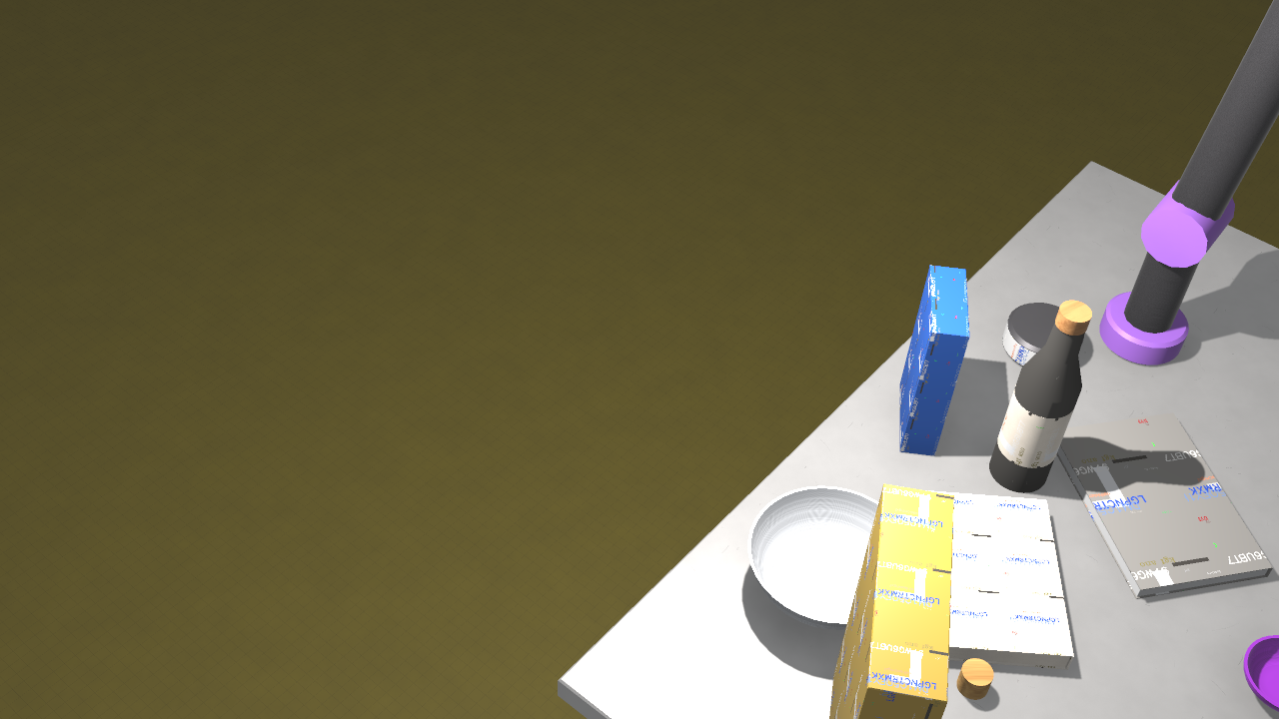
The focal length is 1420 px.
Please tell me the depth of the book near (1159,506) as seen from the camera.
Around 4.7 ft.
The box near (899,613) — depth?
Roughly 3.3 ft.
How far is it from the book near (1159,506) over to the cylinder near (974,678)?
They're about 1.0 ft apart.
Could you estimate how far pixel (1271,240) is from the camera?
9.9 ft or so.
